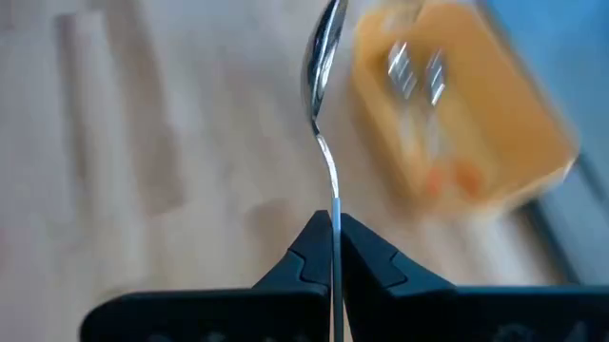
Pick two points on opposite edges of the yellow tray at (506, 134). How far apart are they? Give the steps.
Physical size ≈ 15.6 cm
Opposite edges: (381, 158), (513, 59)
Apparent size = √((513 − 381)² + (158 − 59)²) = 165 px
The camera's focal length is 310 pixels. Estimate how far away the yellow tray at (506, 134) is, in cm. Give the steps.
Distance = focal length × physical size ÷ apparent size = 310 × 15.6 ÷ 165 = 29.3 cm
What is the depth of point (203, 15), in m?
0.34
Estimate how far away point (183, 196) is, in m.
0.27
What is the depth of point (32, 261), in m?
0.23
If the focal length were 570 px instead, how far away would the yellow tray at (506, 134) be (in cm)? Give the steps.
Distance = focal length × physical size ÷ apparent size = 570 × 15.6 ÷ 165 = 53.9 cm
